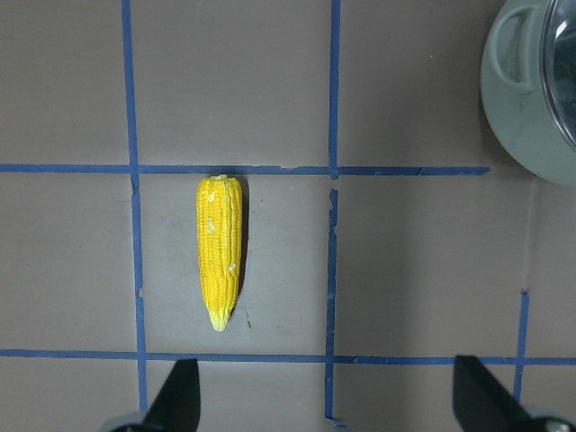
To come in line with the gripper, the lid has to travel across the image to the left.
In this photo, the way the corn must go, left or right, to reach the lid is right.
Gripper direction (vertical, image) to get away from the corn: down.
